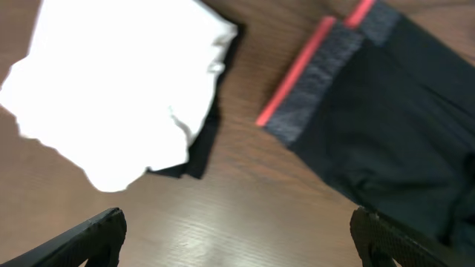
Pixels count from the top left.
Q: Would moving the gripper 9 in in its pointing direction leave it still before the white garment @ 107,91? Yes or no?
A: No
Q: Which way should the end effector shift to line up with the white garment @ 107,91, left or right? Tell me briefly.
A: I'd say left.
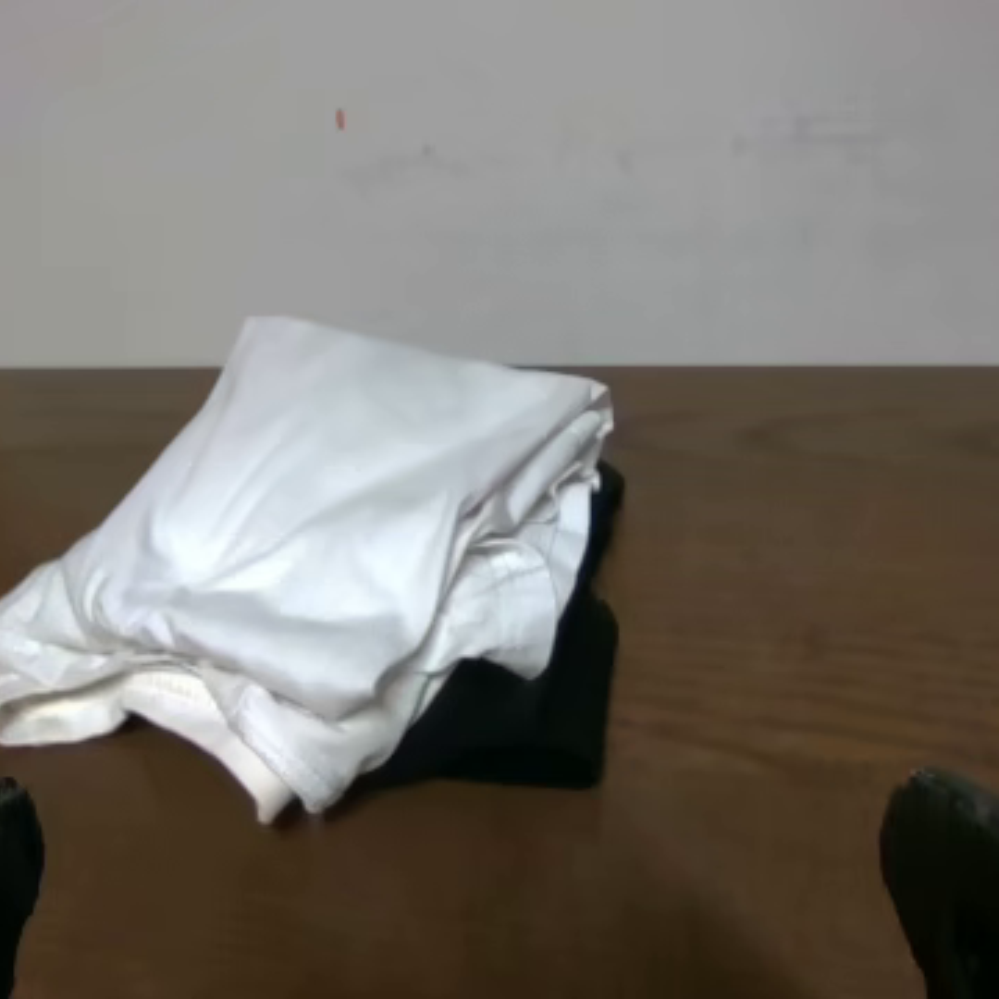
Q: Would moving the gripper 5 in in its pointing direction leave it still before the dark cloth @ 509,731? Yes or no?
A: Yes
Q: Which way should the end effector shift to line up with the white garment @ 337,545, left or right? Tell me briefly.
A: I'd say left.
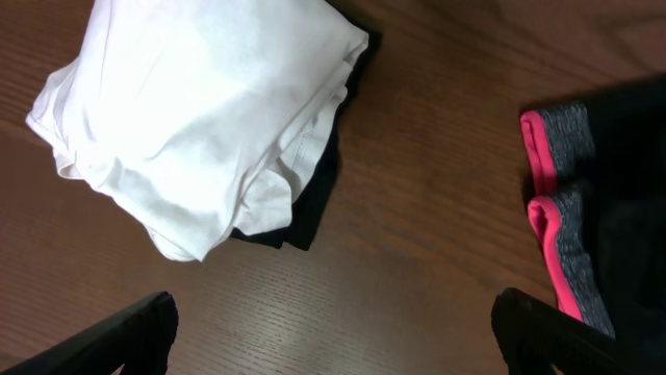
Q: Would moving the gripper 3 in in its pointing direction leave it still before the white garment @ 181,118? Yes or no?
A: Yes
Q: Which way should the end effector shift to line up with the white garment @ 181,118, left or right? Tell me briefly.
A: I'd say left.
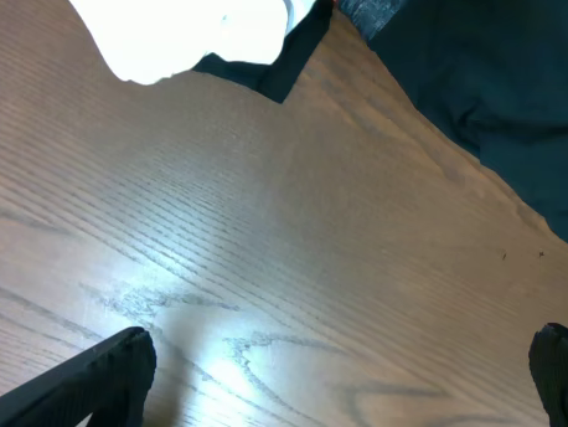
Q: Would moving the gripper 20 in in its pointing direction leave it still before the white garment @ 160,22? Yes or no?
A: No
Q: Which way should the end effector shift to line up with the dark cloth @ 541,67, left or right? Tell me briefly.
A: I'd say right.
